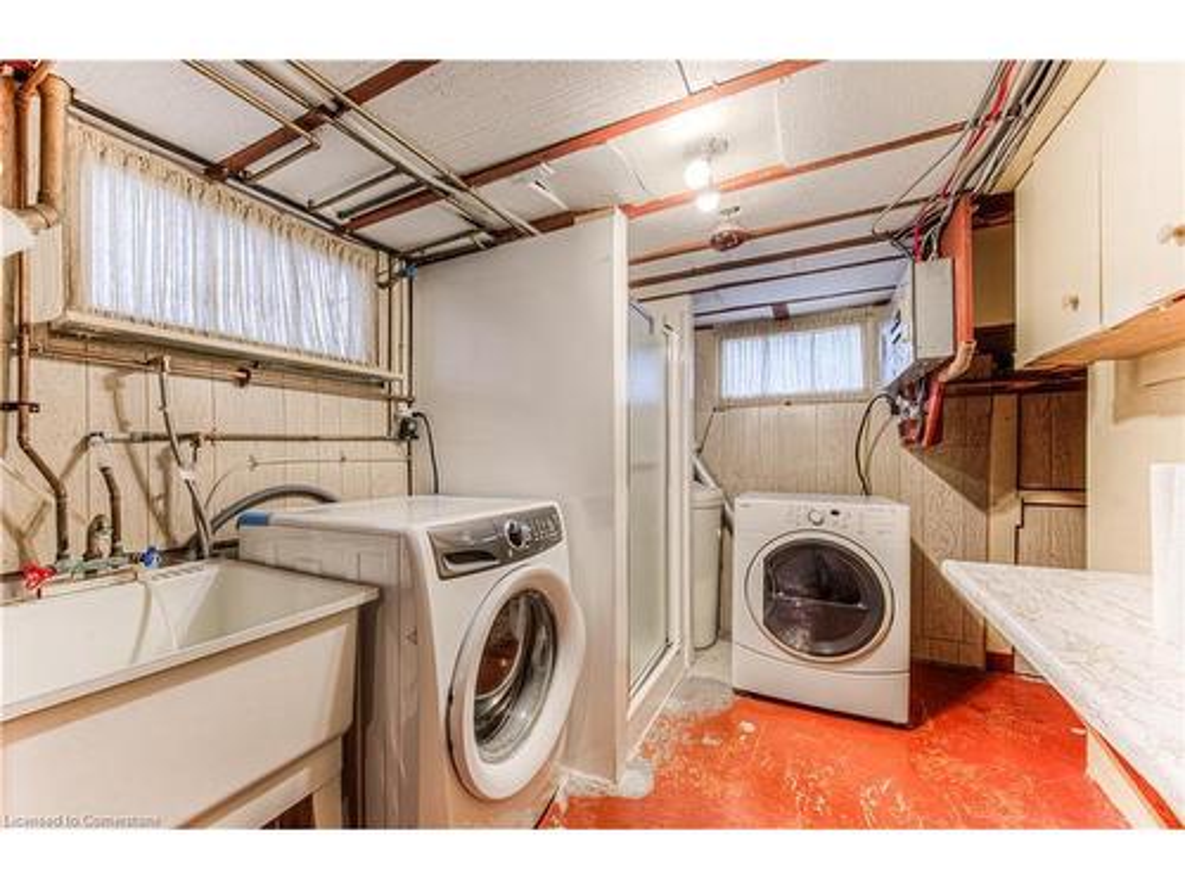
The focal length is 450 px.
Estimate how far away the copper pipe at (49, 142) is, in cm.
96.2
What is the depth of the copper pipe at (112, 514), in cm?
110.3
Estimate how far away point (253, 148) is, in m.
1.05
